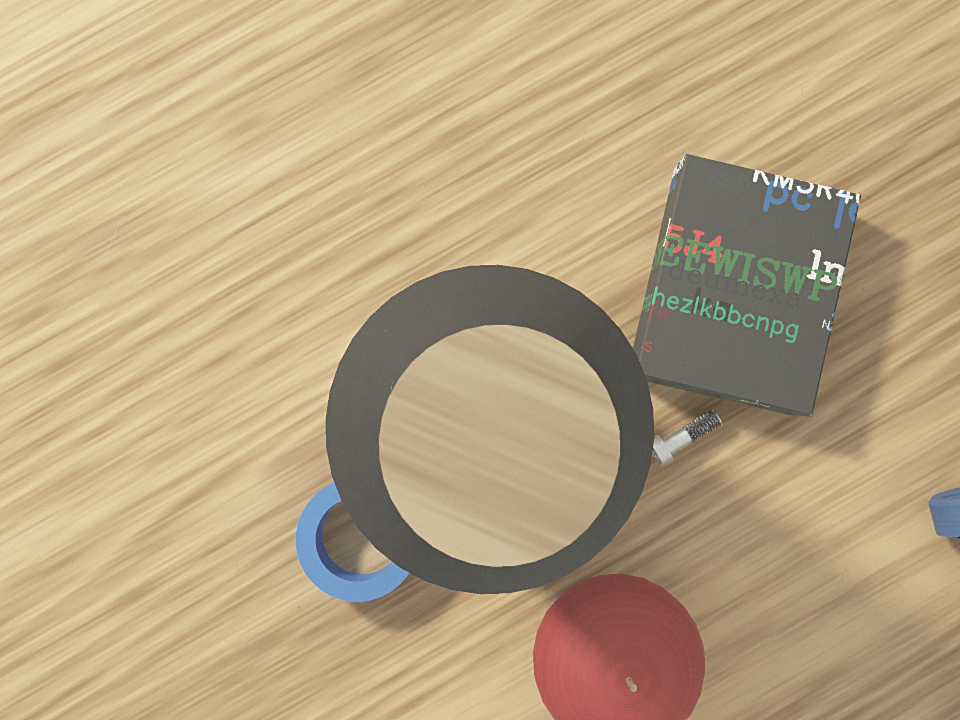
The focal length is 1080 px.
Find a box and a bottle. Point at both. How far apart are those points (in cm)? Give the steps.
Box: pixel (745, 285), depth: about 41.1 cm
Bottle: pixel (489, 429), depth: about 13.4 cm
Difference across the image: about 10.6 cm
Depth difference = 41.1 - 13.4 = 27.7 cm
Distance = sqrt(difference across the image^2 + depth difference^2) = sqrt(10.6^2 + 27.7^2) = 29.7 cm
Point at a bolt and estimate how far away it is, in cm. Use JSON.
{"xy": [683, 437], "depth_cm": 42.5}
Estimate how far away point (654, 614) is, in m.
0.38
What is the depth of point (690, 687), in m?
0.38
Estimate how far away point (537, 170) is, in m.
0.44
